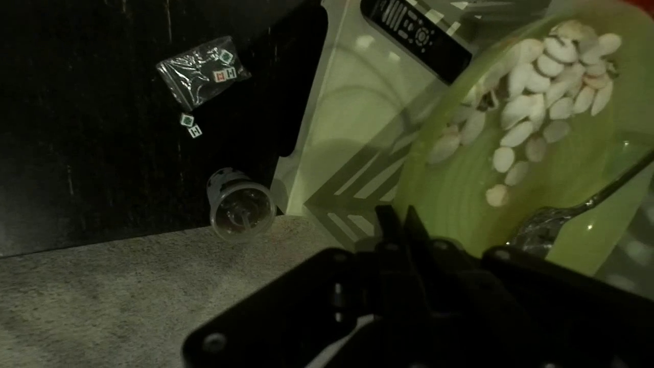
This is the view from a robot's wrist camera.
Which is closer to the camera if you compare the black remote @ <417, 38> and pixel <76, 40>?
pixel <76, 40>
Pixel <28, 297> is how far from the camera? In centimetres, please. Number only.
98.7
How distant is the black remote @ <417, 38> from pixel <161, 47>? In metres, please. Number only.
0.384
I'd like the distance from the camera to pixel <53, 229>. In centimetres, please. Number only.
57.1
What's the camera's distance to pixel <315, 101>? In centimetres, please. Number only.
60.0
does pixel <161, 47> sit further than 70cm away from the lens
No.
